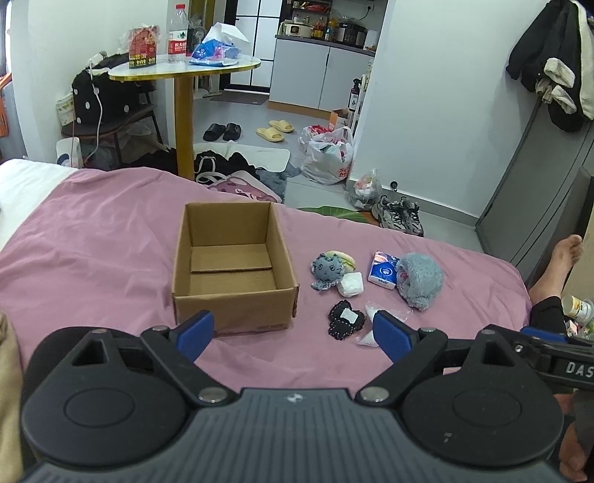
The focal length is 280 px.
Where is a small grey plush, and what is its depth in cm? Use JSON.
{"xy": [326, 269], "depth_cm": 44.5}
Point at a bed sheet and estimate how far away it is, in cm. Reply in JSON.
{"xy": [91, 257], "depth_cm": 41.2}
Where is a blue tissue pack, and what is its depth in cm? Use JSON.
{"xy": [382, 272], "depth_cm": 47.5}
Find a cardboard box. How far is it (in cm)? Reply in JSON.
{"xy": [232, 269], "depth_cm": 44.6}
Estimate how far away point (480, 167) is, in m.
1.245
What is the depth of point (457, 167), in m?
1.293
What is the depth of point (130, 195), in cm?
54.0
